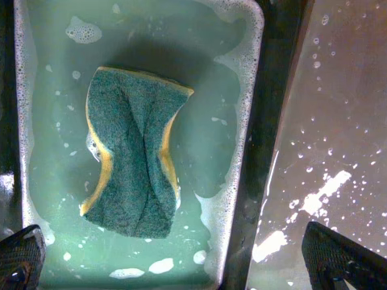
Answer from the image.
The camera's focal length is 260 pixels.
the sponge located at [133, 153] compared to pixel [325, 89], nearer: sponge located at [133, 153]
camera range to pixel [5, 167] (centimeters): 18.4
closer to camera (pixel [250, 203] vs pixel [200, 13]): pixel [200, 13]
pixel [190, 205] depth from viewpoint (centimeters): 22.3
